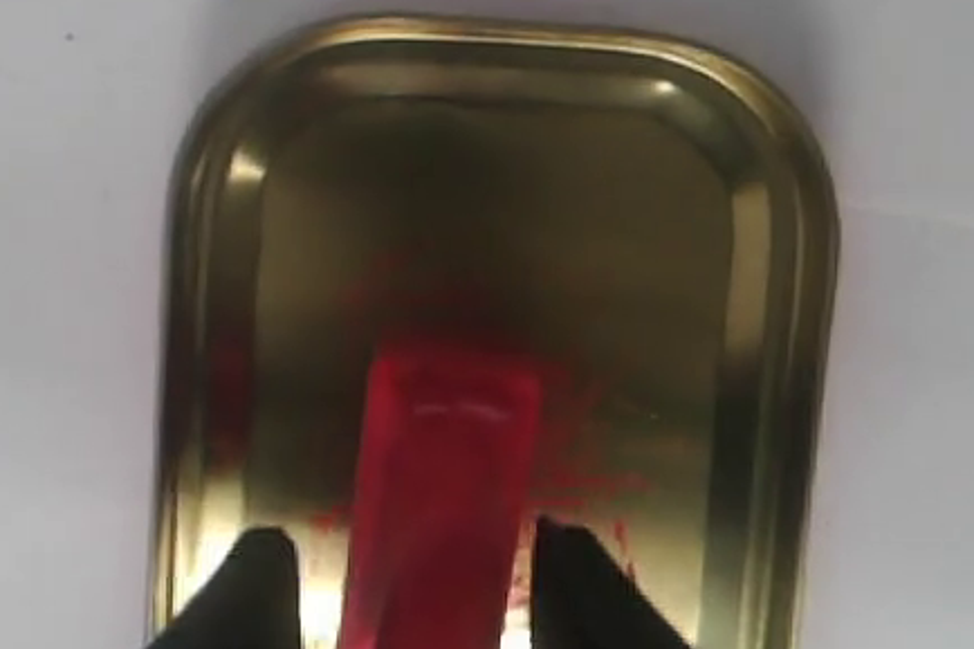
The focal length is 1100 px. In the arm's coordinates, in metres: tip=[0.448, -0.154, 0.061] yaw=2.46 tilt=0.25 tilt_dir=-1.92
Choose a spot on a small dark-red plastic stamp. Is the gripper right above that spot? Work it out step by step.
Small dark-red plastic stamp: pixel (440, 497)
Going straight down, the gripper lands at: (415, 606)
Offset right in the image ≈ 0.002 m
Offset up in the image ≈ 0.010 m
Image right, in the arm's axes = (cos(yaw), sin(yaw)) = (cos(2.46), sin(2.46)) = (-0.777, 0.630)
Image up, in the arm's axes = (-sin(yaw), cos(yaw)) = (-0.630, -0.777)
Move = offset right × image right + offset up × image up = 0.002 × (-0.777, 0.630) + 0.010 × (-0.630, -0.777) = (-0.008, -0.007) m
Target = tip + move = (0.448, -0.154) + (-0.008, -0.007) = (0.440, -0.161) m
Length of the move = √((-0.008)² + (-0.007)²) = 0.011 m
Lined up (within 0.02 m)? 0.011 < 0.02, so yes
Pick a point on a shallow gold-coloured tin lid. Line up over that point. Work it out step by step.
Shallow gold-coloured tin lid: pixel (795, 270)
Going straight down, the gripper lands at: (415, 606)
Offset right in the image ≈ 0.049 m
Offset up in the image ≈ 0.035 m
Image right, in the arm's axes = (cos(yaw), sin(yaw)) = (cos(2.46), sin(2.46)) = (-0.777, 0.630)
Image up, in the arm's axes = (-sin(yaw), cos(yaw)) = (-0.630, -0.777)
Move = offset right × image right + offset up × image up = 0.049 × (-0.777, 0.630) + 0.035 × (-0.630, -0.777) = (-0.060, 0.004) m
Target = tip + move = (0.448, -0.154) + (-0.060, 0.004) = (0.388, -0.150) m
Length of the move = √((-0.060)² + 0.004²) = 0.060 m
Already lined up (within 0.02 m)? 0.060 ≥ 0.02, so no
